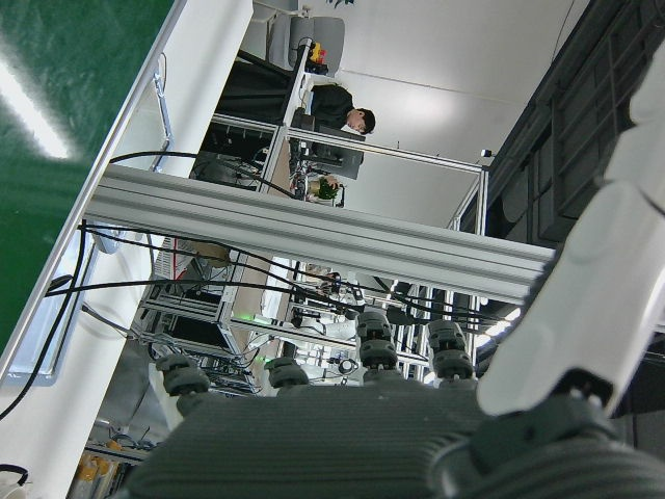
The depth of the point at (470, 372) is 8 inches.
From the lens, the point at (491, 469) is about 3 inches away.
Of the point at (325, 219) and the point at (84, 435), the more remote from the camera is the point at (84, 435).
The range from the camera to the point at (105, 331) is 41 inches.
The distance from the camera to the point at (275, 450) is 3 inches.
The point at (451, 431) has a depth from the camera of 3 inches.
